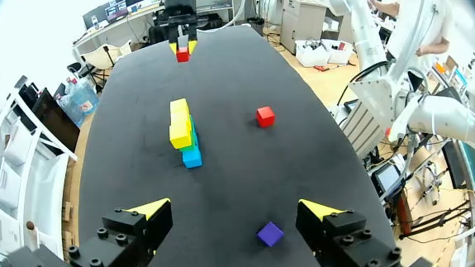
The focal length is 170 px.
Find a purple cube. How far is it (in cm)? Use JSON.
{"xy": [270, 234], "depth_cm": 23.4}
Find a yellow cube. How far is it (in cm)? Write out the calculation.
Position in the image: (180, 136)
Endpoints: (179, 123), (181, 147)
Size in the image = sqrt((181 - 179)^2 + (147 - 123)^2) = 24 px
Actual size: about 4.0 cm
Distance = focal length * actual size / size in the image = 170 * 4.0 / 24 = 28.3 cm
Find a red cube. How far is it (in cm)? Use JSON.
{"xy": [264, 113], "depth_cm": 36.8}
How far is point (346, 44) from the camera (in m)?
1.68
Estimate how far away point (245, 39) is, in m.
0.64
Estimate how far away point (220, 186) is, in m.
0.31
